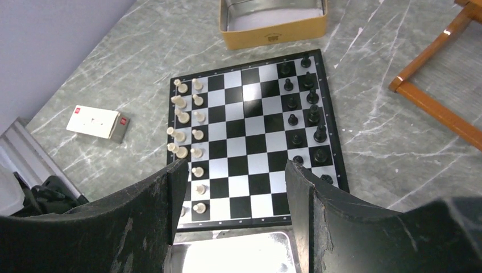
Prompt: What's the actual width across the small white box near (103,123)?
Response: about 53 millimeters

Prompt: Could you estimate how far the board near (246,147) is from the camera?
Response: about 397 millimeters

